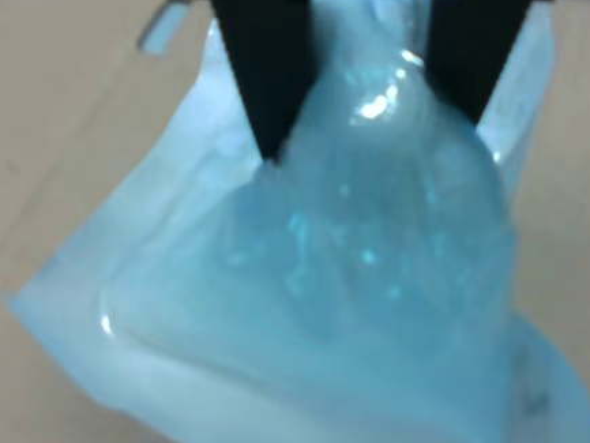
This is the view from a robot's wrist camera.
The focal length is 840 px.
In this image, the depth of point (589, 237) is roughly 0.20 m.
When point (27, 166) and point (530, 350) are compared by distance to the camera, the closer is point (530, 350).
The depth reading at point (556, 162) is 0.21 m.
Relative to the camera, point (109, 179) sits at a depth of 0.22 m.
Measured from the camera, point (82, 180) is 0.22 m away.
